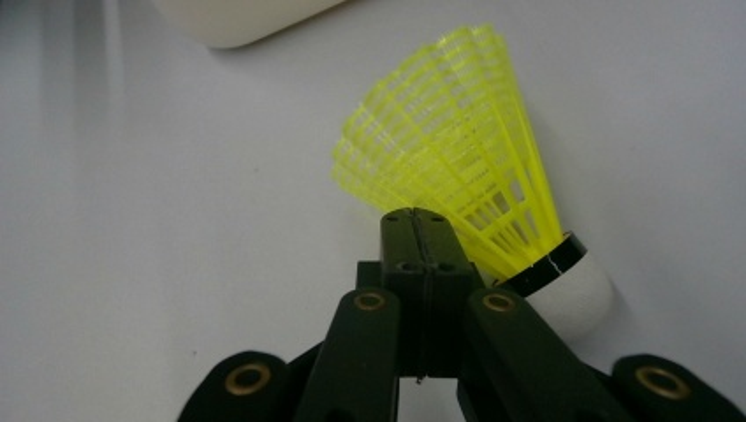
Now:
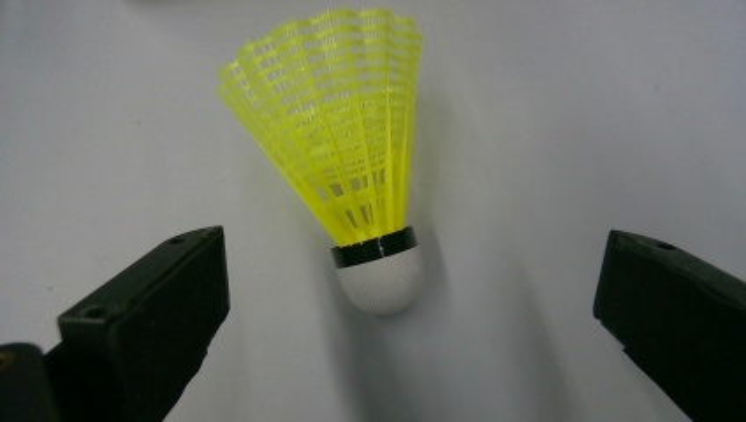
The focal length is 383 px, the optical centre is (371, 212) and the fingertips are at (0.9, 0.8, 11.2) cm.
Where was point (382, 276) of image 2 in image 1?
[576, 292]
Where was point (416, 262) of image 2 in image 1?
[596, 270]
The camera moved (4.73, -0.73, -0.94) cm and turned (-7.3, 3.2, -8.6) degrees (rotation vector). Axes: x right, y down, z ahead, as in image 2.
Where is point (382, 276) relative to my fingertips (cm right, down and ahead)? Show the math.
In image 1: (576, 292)
Lens distortion: small
Without the rotation = (576, 292) rotated by (7.3, -3.2, 8.6) degrees = (535, 267)
Parallax in x = 535 - 382 = 153 px
Pixels from centre = 535 - 371 = 164 px
Depth = (focal length * move right - pixels from centre * move ahead) / parallax = (383 * 4.73 - 164 * (-0.94)) / 153 = (1811.59 - (-154.16)) / 153 = 1965.75 / 153 = 12.8 cm
Right of the camera = (x - centre x) * depth / focal length = (382 - 371) * 12.8 / 383 = 0.4 cm
Down from the camera = (y - centre y) * depth / focal length = (276 - 212) * 12.8 / 383 = 2.1 cm
From the fingertips = (right, down, depth) - fingertips = (0.4, 2.1, 12.8) - (0.9, 0.8, 11.2) = (-0.5, 1.3, 1.6) cm
Would the fingertips close on that exact spot? maybe
